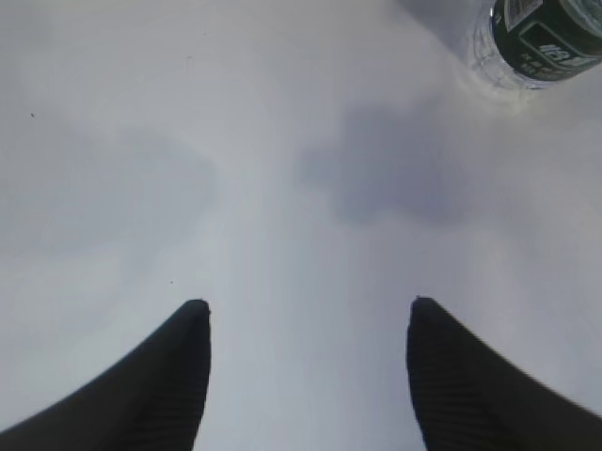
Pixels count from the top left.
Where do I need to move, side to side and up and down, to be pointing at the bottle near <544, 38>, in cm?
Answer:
10.3cm right; 7.0cm up.
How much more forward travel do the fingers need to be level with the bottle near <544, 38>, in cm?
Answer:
11.8cm.
